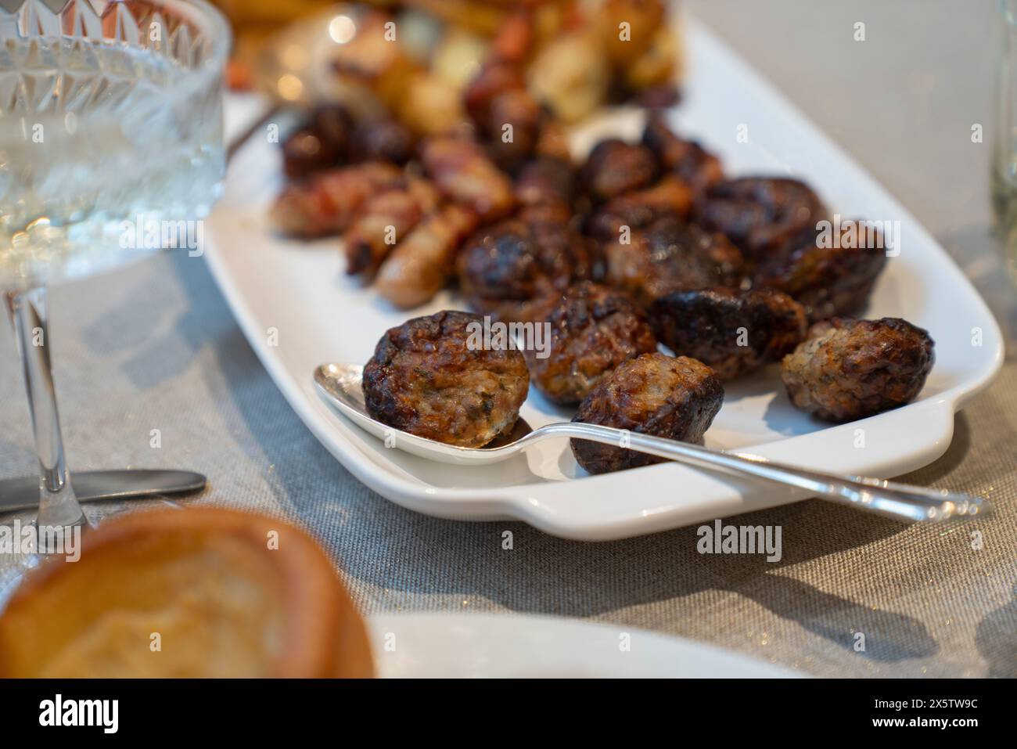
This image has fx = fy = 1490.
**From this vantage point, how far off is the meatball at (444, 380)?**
450 mm

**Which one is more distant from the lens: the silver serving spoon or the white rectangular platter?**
the white rectangular platter

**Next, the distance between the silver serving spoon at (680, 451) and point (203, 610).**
143 mm

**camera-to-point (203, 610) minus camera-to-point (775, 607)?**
-77 mm

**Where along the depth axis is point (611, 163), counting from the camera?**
594 mm

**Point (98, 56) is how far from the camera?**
485 mm

